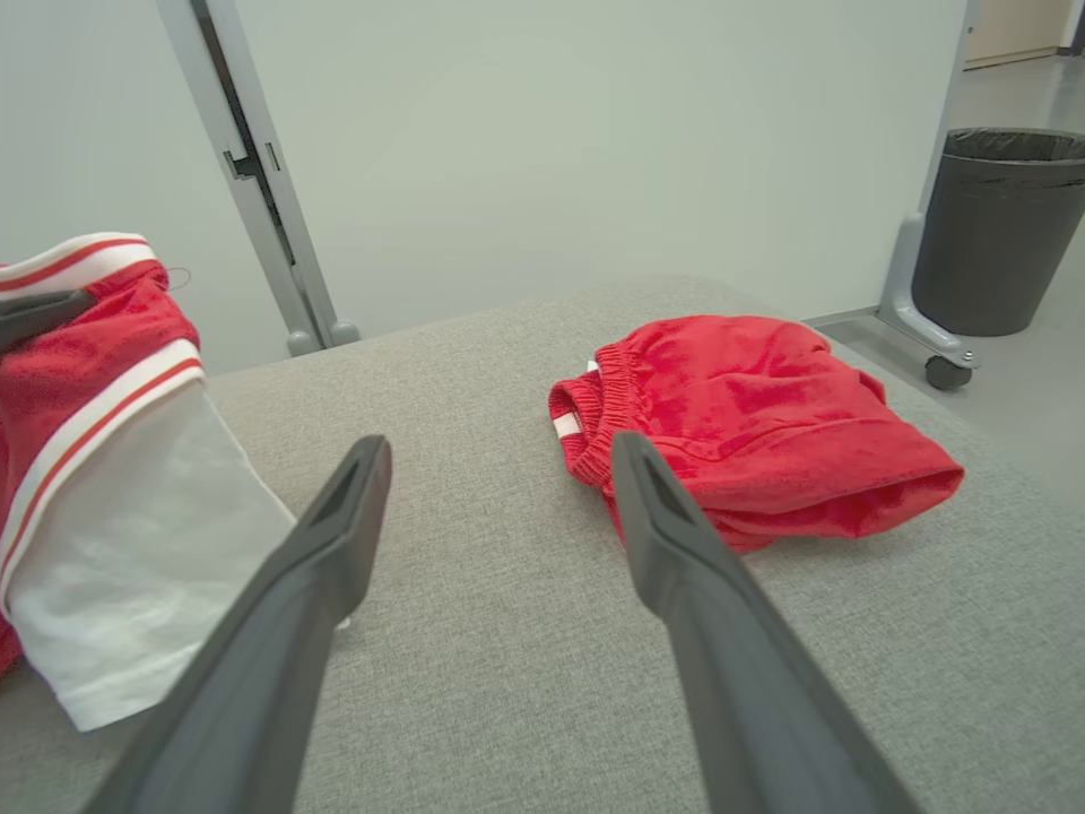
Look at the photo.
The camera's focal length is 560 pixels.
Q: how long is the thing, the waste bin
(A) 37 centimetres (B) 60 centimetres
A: (A) 37 centimetres
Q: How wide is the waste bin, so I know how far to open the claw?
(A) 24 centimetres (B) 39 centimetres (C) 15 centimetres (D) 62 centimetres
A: (A) 24 centimetres
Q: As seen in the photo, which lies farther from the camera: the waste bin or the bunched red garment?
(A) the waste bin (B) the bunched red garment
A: (A) the waste bin
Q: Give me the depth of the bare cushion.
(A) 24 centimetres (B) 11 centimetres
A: (A) 24 centimetres
